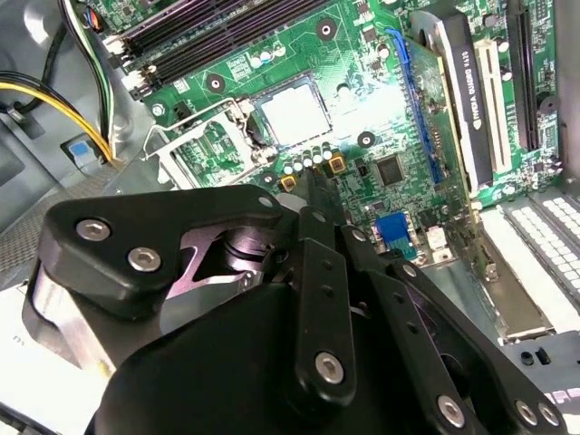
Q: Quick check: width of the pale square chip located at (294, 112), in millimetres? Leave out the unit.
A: 34
